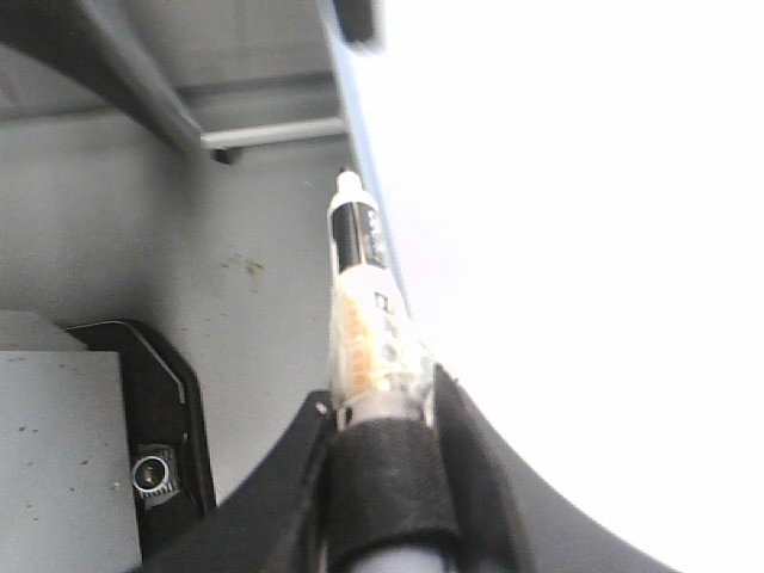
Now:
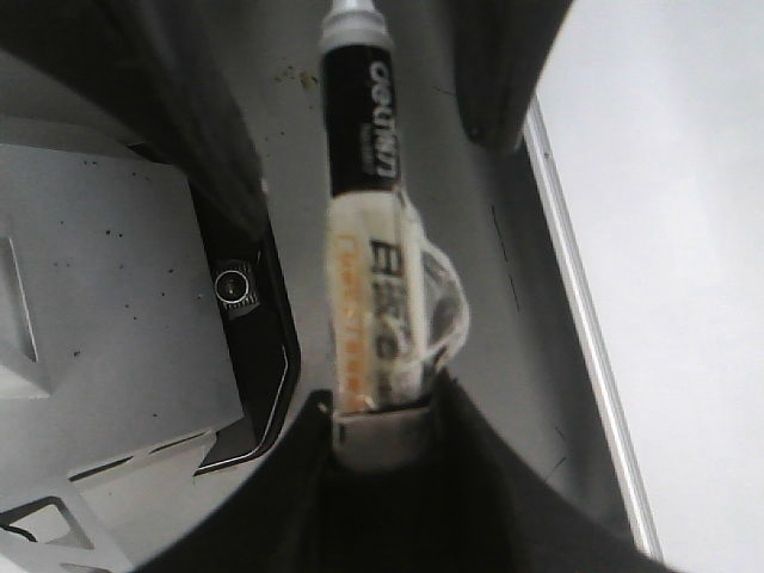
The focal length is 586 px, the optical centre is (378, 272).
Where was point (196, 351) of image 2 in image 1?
[101, 551]
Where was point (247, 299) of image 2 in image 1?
[165, 487]
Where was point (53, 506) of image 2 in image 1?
out of view
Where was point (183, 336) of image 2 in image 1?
[88, 535]
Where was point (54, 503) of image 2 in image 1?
out of view
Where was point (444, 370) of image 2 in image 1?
moved
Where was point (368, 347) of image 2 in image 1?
moved
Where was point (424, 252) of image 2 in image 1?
moved
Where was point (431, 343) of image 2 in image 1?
moved
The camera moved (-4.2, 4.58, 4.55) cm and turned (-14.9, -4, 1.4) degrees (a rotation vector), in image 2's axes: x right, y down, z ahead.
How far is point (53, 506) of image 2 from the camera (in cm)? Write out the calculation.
In image 1: out of view, so can't triangulate
Depth ≈ 47.3 cm
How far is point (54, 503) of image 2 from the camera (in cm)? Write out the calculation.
In image 1: out of view, so can't triangulate
Depth ≈ 47.8 cm
